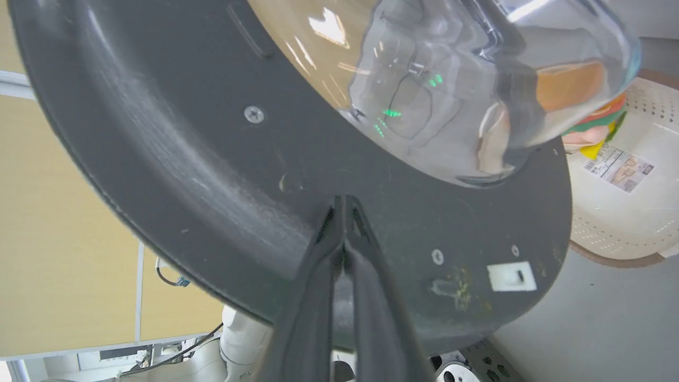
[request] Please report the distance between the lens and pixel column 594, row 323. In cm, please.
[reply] About 43.0 cm.
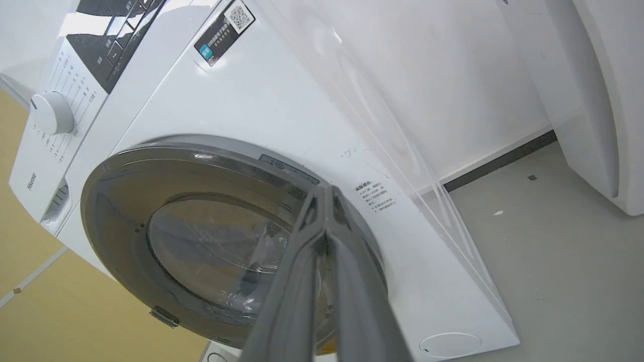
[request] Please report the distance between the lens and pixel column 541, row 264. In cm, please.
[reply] About 52.8 cm.
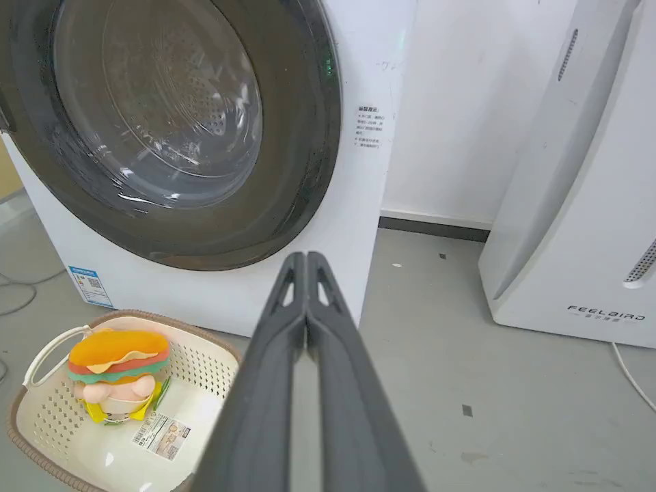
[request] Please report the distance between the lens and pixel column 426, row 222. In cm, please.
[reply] About 101.1 cm.
